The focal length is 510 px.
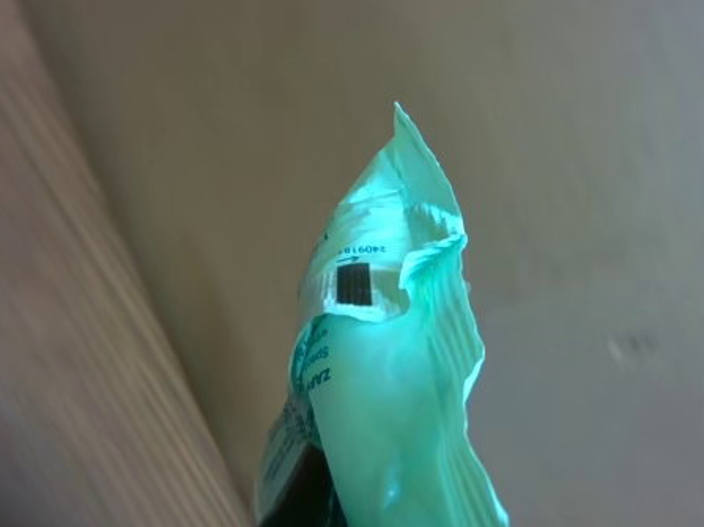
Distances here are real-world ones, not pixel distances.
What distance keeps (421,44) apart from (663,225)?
0.146 m

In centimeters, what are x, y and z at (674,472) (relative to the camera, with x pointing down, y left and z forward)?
(10.2, -15.7, 23.9)

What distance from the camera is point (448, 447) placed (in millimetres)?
68

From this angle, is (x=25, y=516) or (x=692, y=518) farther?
(x=692, y=518)

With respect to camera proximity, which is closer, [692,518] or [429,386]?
[429,386]

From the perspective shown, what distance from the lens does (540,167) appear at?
0.243 metres

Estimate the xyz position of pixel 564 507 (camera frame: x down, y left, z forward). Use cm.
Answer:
(12.5, -10.9, 25.6)

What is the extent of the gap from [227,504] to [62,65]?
10.98 inches

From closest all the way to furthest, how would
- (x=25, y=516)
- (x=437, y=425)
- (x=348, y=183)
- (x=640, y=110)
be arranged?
(x=437, y=425), (x=25, y=516), (x=640, y=110), (x=348, y=183)

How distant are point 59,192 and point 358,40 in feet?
0.591

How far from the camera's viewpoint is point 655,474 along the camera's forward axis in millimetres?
241

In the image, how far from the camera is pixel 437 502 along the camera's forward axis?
0.061m

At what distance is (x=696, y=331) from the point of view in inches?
9.02

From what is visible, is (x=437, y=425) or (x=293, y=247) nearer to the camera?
(x=437, y=425)

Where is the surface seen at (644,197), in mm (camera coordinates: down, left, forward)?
(-31, -137, 230)

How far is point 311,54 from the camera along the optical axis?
27.2 cm

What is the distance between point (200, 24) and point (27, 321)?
0.591 ft

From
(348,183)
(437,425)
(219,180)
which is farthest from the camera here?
(219,180)

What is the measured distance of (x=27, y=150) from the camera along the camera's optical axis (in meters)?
0.276

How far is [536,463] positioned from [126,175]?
0.929ft

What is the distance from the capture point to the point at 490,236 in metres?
0.253

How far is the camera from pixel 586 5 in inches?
9.03
